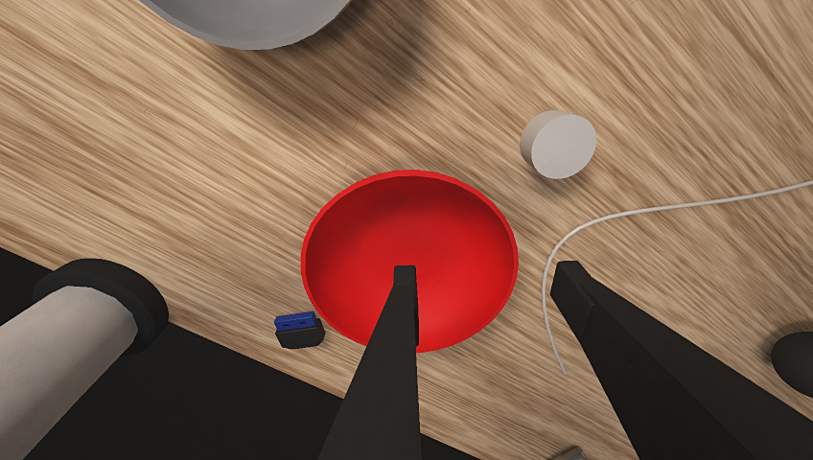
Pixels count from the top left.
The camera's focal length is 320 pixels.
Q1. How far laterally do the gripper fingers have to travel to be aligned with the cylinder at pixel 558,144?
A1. Right 6.4 cm

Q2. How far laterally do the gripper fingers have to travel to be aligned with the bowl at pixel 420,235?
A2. Left 1.8 cm

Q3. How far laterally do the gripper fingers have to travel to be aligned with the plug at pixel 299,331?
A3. Left 12.0 cm

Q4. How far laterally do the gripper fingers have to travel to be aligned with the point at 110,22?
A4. Left 19.7 cm

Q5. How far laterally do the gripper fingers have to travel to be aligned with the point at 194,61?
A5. Left 15.5 cm

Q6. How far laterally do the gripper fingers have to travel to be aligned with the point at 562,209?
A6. Right 8.8 cm

